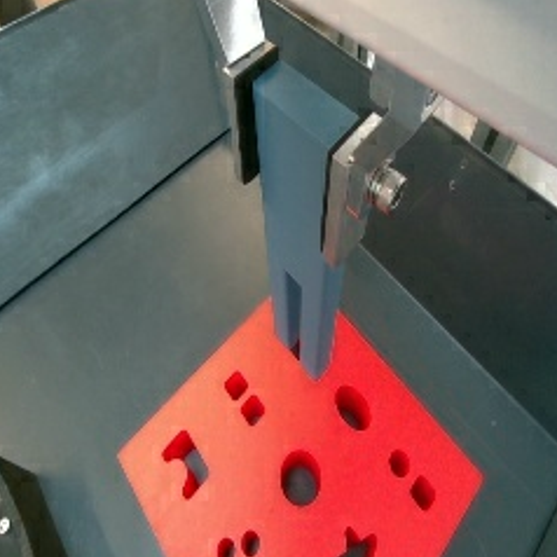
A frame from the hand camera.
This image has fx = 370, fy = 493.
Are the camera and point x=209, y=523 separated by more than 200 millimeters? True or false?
True

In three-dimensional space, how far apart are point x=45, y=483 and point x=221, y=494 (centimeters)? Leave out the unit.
19.4

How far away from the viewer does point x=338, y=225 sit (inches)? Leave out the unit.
4.9

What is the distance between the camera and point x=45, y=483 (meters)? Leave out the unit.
0.364

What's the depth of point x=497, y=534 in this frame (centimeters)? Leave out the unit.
34.0

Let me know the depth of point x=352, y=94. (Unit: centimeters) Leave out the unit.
38.9

